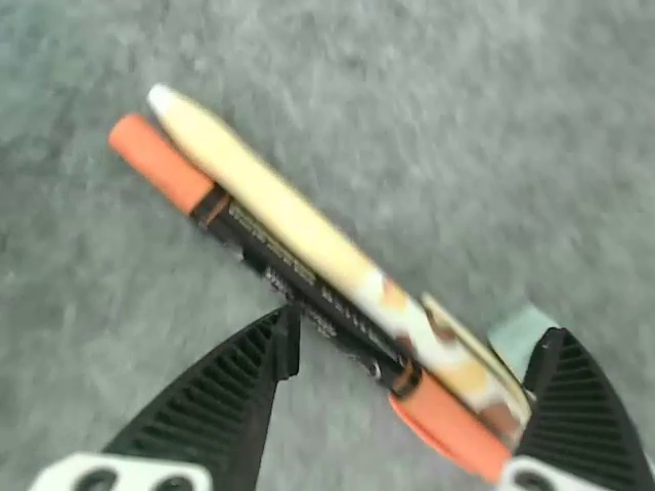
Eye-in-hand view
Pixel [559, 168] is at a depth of 127 mm.
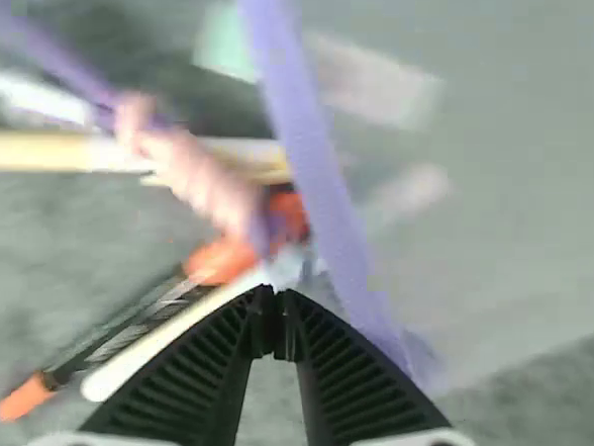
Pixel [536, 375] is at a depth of 166 mm.
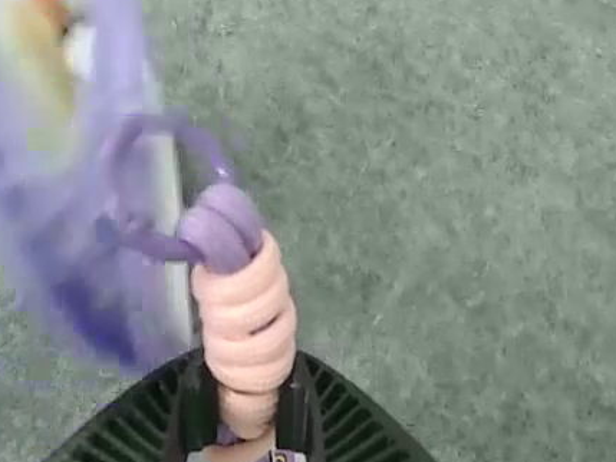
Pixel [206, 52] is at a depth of 329 mm.
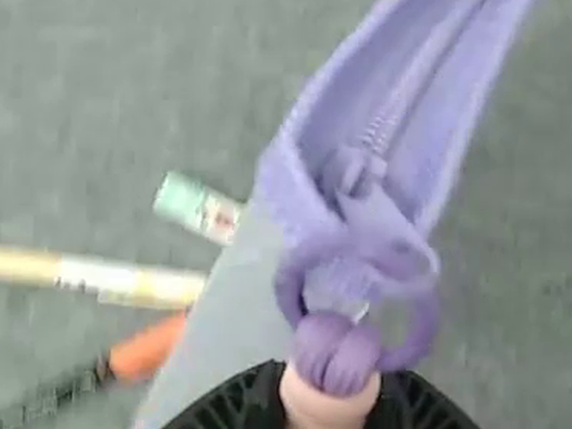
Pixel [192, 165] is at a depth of 338 mm.
